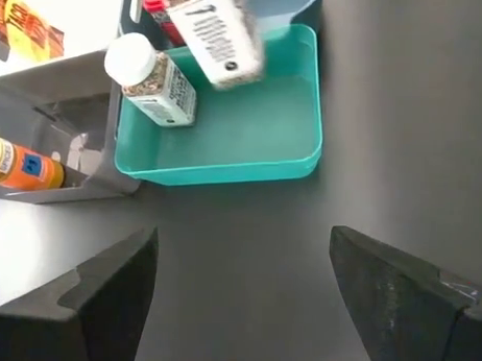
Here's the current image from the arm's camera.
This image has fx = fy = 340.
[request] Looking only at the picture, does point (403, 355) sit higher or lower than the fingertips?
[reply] Lower
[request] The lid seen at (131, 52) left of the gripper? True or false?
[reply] True
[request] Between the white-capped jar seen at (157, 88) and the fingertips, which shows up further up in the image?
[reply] The white-capped jar seen at (157, 88)
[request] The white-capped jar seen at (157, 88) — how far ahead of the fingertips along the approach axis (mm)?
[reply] 214 millimeters
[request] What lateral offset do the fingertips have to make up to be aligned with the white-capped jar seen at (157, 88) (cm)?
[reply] 6.2 centimeters to the left
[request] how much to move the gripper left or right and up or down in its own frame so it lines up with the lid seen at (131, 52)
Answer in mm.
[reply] 82 millimeters to the left / 60 millimeters up
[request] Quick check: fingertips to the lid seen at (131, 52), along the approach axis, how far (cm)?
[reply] 21.0 centimeters
